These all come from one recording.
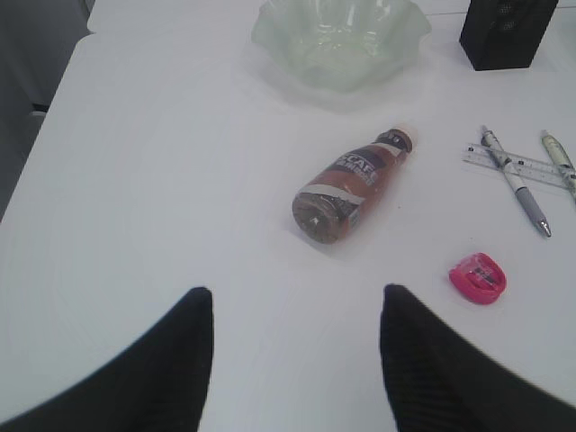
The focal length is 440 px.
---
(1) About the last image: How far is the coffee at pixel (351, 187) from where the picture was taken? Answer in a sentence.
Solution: The estimated depth of the coffee at pixel (351, 187) from the camera is 38 cm.
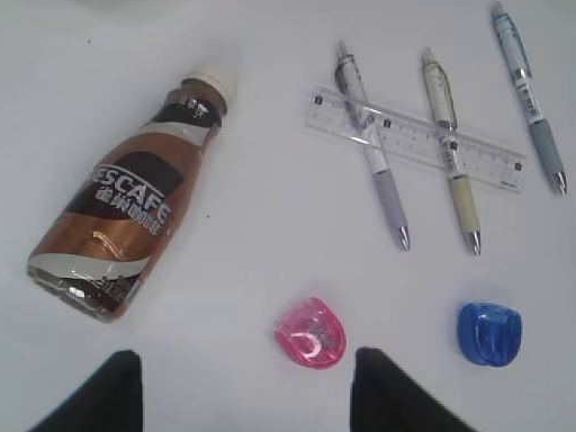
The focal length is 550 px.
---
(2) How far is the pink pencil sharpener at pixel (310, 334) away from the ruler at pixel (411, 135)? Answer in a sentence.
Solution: The direct distance between the pink pencil sharpener at pixel (310, 334) and the ruler at pixel (411, 135) works out to 16 cm.
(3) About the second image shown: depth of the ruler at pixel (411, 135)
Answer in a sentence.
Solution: The range from the camera to the ruler at pixel (411, 135) is 38 cm.
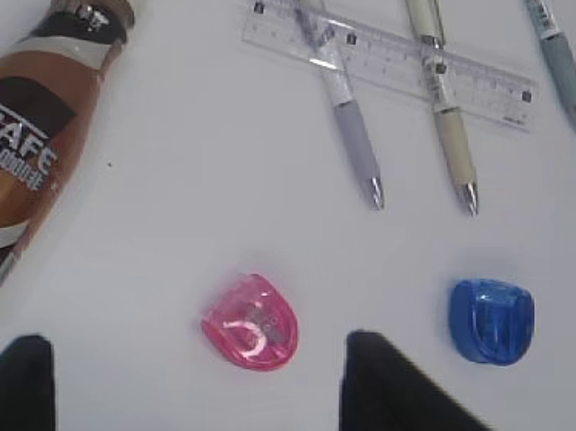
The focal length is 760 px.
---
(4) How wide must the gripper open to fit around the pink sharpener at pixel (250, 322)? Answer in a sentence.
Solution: The pink sharpener at pixel (250, 322) measures 4 cm across.
